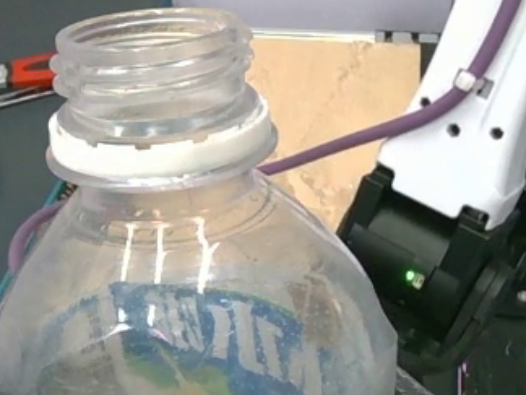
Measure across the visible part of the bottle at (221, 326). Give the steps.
Actual size ≈ 5.8 cm
Edges: (4, 299), (395, 348)
Size in the image = √((395 - 4)² + (348 - 299)²) = 394 px
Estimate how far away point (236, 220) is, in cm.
9.3
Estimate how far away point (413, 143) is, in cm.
32.8
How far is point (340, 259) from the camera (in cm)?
10.4
